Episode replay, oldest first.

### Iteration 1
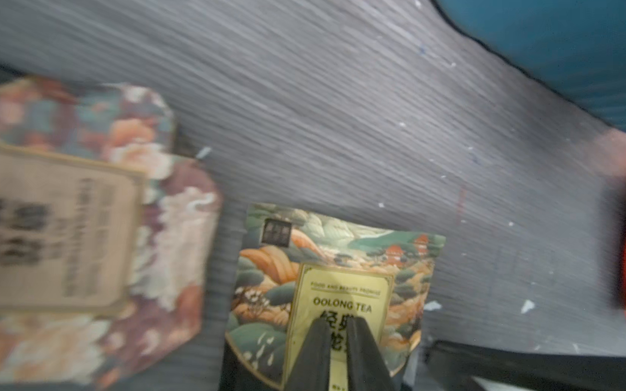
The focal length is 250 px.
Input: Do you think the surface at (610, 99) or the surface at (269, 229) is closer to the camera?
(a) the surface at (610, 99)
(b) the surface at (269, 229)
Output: (b)
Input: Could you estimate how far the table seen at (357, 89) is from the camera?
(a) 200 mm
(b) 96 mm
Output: (b)

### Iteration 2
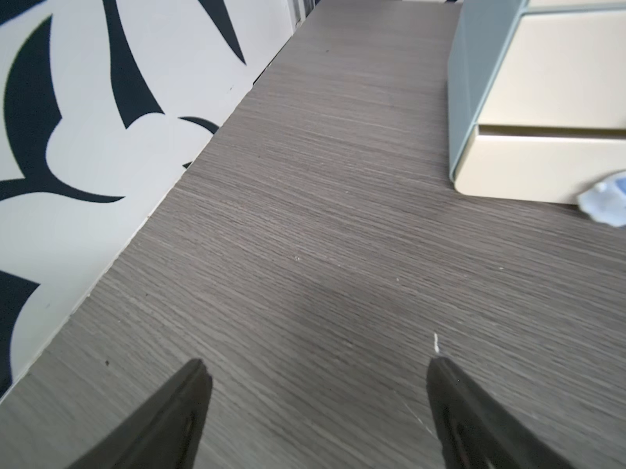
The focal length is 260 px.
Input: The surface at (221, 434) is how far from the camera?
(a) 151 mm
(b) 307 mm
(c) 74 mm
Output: (a)
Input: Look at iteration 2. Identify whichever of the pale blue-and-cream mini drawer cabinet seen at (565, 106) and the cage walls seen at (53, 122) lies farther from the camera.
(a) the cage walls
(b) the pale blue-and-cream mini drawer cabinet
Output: (a)
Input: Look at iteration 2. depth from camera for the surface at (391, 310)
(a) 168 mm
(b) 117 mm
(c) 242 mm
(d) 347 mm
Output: (a)
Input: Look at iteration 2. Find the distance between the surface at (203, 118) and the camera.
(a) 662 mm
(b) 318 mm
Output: (b)
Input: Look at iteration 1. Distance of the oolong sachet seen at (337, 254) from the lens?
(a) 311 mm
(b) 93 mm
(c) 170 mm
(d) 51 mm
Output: (b)
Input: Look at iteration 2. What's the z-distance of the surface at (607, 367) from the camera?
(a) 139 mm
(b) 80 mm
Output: (a)
